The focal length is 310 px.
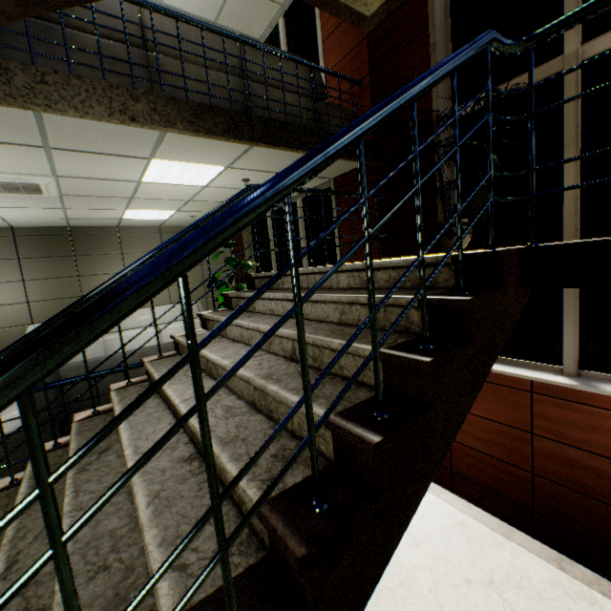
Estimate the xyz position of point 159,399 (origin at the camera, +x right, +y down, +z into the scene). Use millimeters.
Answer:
(-1111, 718, 2332)

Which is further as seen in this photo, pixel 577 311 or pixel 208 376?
pixel 577 311

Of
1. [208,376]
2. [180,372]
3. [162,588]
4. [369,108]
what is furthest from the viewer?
[369,108]

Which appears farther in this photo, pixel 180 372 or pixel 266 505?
pixel 180 372

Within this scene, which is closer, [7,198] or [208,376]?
[208,376]

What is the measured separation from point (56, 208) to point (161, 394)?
538 cm

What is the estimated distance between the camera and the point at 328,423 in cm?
106

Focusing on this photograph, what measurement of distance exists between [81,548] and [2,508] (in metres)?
1.44

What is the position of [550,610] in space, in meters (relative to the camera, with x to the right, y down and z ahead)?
(2.37, 2.95, 2.95)

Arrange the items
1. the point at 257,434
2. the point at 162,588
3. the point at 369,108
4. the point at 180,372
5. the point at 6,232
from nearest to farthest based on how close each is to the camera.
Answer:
1. the point at 162,588
2. the point at 257,434
3. the point at 180,372
4. the point at 369,108
5. the point at 6,232

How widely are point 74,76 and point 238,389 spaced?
2.88 metres

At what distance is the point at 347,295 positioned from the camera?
5.75ft

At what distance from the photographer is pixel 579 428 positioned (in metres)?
3.16

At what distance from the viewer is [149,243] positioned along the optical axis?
8312 mm

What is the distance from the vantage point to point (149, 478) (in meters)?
1.40

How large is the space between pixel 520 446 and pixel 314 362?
138 inches

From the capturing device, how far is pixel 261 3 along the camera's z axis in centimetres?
580

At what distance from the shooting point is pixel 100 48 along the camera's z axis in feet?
9.18

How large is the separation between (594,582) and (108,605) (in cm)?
461

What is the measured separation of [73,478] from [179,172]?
395 cm

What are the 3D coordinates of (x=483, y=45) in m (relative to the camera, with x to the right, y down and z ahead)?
(0.77, -1.12, 1.31)

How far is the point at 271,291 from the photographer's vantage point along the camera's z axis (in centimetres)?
273

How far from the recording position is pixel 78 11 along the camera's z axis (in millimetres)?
2777
